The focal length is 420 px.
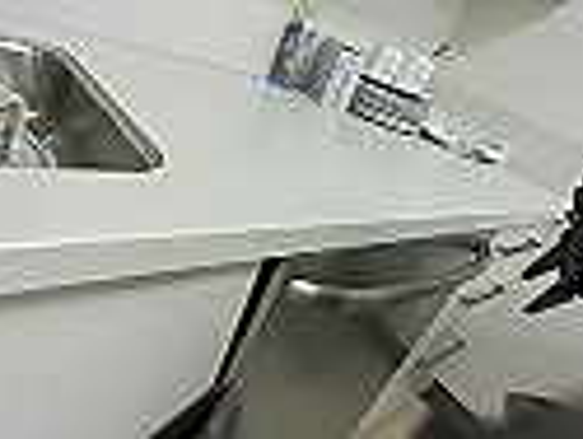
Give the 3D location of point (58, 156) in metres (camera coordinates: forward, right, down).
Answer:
(0.636, -0.345, -0.093)

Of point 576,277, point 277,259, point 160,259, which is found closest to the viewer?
point 160,259

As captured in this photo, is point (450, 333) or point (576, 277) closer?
point (576, 277)

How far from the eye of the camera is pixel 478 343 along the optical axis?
4.668 feet

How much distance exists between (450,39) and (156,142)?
133.8cm

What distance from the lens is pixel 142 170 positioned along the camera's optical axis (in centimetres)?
47.1

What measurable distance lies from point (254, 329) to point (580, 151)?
1146 mm

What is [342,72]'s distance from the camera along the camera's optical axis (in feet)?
3.39

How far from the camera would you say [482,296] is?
44.54 inches

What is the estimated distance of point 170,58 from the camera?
91.8 cm

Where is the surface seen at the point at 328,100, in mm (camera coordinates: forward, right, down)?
(1060, 94, -299)

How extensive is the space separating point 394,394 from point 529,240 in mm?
591

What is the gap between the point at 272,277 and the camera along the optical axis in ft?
1.59

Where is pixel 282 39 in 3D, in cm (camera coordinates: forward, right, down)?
(108.7, -2.3, -46.1)

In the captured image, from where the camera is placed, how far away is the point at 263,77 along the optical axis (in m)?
1.12

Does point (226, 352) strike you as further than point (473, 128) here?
No

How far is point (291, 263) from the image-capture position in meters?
0.47

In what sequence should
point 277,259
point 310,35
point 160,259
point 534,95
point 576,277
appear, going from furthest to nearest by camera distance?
point 534,95 → point 310,35 → point 576,277 → point 277,259 → point 160,259

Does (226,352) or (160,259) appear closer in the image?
(160,259)

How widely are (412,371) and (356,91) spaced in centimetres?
80.1

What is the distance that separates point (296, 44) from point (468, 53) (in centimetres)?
71.9

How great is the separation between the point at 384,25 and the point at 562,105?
57.3cm

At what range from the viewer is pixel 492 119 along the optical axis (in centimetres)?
136.1
